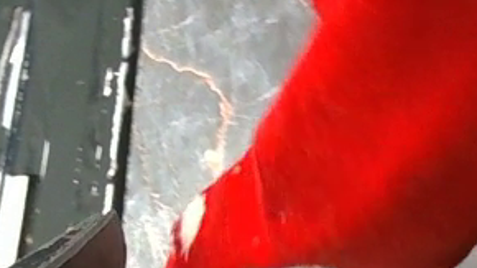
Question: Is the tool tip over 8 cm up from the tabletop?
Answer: yes

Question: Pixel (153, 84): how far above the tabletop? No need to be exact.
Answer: It's 0 cm up.

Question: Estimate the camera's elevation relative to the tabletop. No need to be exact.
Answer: The camera is at 29 cm.

